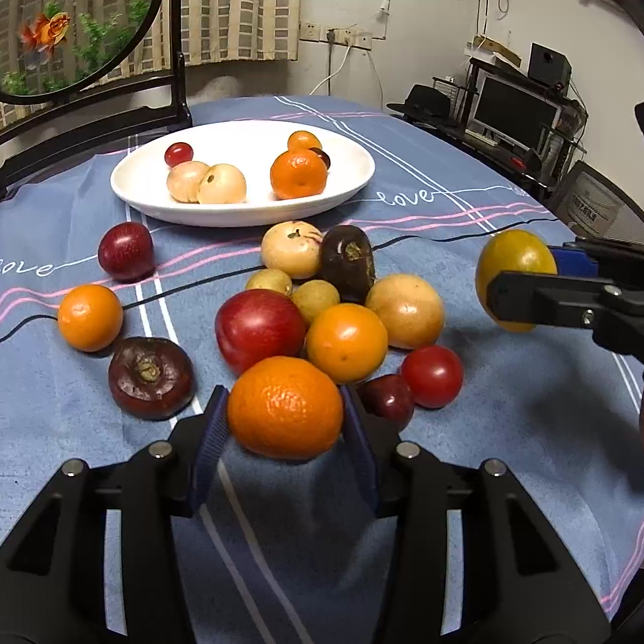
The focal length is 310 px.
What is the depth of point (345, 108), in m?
0.484
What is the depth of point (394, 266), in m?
0.202
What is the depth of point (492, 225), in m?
0.250
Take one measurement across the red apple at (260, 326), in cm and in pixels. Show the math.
Real size ≈ 3.9 cm
Endpoints: (217, 341), (300, 314)
Size in the image = sqrt((300 - 217)^2 + (341 - 314)^2) = 87 px
